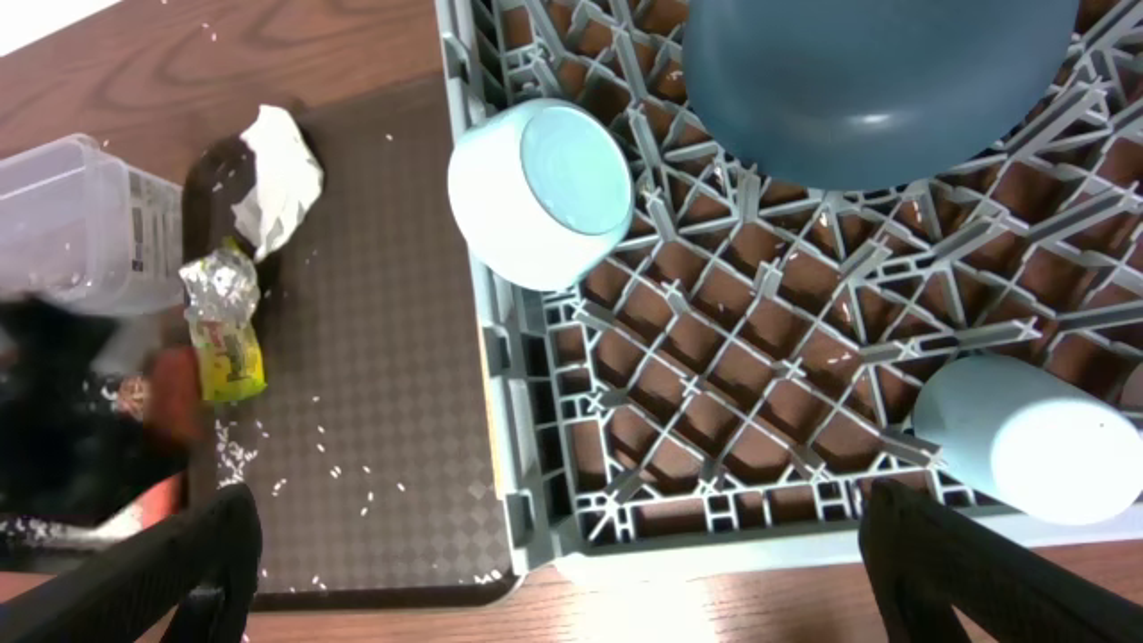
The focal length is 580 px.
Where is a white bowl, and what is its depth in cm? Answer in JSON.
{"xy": [534, 188], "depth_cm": 31.8}
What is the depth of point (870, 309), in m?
0.36
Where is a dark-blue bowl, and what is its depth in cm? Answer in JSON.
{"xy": [877, 72], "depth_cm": 28.1}
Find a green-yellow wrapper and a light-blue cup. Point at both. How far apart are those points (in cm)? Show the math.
Green-yellow wrapper: at (225, 340), depth ≈ 49.0 cm
Light-blue cup: at (1034, 438), depth ≈ 24.9 cm
Offset in the image plane ≈ 49.4 cm
Depth offset = 49.0 − 24.9 = 24.1 cm
Straight-line distance = √(offset in the image plane² + depth offset²) = √(49.4² + 24.1²) = 55.0 cm
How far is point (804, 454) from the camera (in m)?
0.35
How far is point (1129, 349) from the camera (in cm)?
31.7
